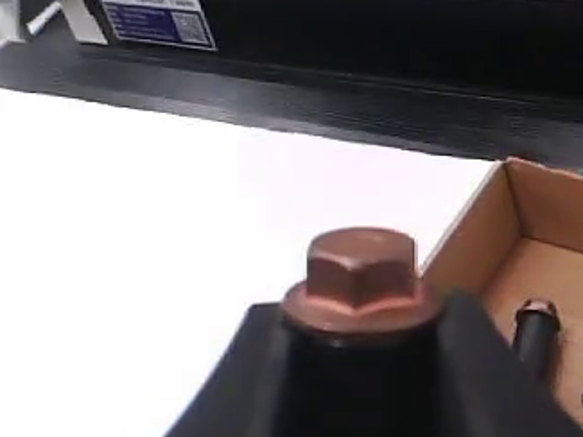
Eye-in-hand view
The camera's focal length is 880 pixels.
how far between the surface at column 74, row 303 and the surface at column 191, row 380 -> About 0.098 m.
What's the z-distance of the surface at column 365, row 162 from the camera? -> About 0.504 m.
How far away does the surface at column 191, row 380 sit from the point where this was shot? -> About 0.422 m.
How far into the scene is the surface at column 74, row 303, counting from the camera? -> About 0.485 m.
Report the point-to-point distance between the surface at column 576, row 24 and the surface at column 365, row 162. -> About 0.150 m.
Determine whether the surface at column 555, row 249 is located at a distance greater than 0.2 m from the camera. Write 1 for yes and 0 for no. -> 1
